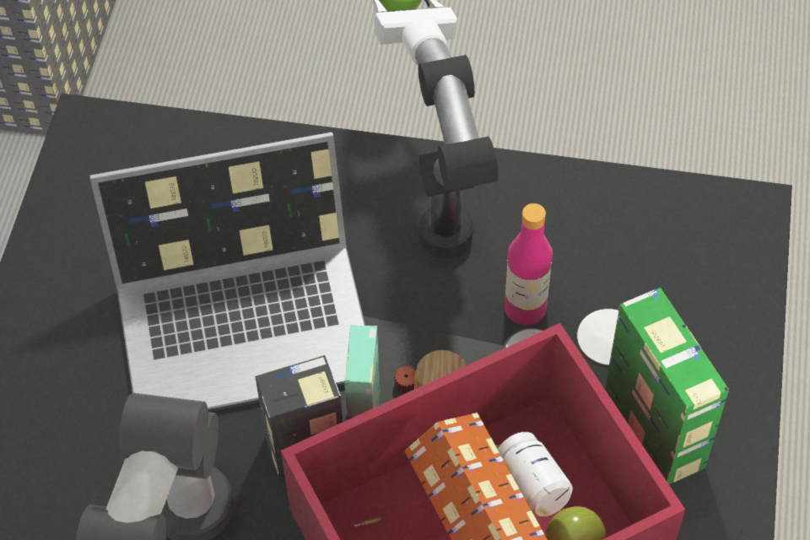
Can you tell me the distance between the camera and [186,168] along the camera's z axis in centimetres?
229.7

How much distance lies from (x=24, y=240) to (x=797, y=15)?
6.590 feet

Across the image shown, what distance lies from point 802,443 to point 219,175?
140.3 centimetres

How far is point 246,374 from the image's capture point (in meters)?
2.332

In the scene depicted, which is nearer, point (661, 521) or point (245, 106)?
point (661, 521)

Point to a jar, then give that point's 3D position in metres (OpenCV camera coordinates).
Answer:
(536, 474), at (0.162, 0.253, 2.085)

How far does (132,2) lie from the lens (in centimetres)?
382.0

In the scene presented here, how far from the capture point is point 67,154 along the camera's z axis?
2564mm

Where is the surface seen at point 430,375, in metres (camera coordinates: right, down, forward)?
(0.034, 0.139, 2.229)

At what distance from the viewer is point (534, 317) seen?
2.374 metres

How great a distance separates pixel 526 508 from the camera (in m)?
2.065

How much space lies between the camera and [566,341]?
2172 millimetres

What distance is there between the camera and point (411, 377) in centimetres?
231.6

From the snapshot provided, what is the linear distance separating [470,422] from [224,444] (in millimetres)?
380

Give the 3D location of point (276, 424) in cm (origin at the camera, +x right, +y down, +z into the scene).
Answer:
(-16.3, 19.7, 214.0)

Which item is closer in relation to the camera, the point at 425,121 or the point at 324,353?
the point at 324,353

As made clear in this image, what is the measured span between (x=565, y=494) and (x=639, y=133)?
163.3 centimetres

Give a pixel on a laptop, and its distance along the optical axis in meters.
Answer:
(229, 267), 2.430 meters

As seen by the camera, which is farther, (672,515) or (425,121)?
(425,121)
